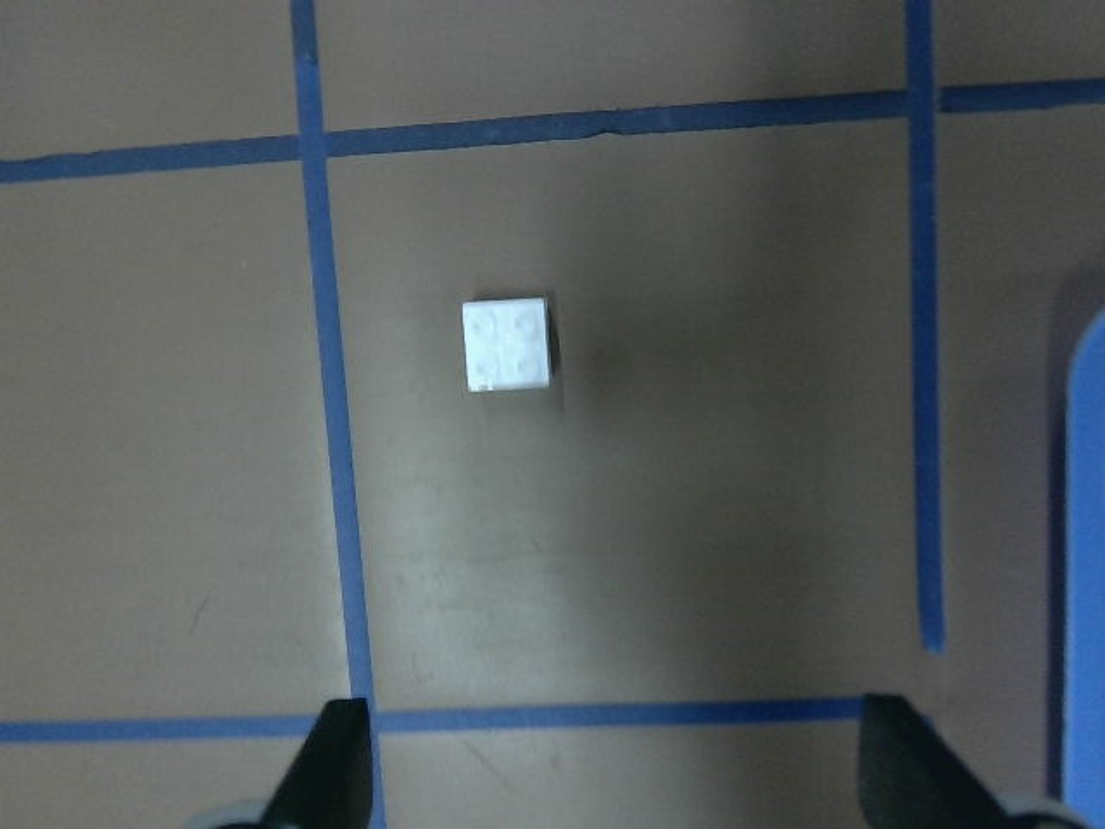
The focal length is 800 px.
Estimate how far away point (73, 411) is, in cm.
33.9
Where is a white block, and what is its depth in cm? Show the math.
Location: (505, 329)
Opposite edges: (504, 301), (509, 389)
Span in the image = sqrt((509 - 504)^2 + (389 - 301)^2) = 88 px
Physical span ≈ 3.5 cm
Distance from the camera = focal length * physical span / span in the image = 800 * 3.5 / 88 = 31.8 cm
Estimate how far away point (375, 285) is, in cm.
32.4
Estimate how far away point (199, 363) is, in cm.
33.3
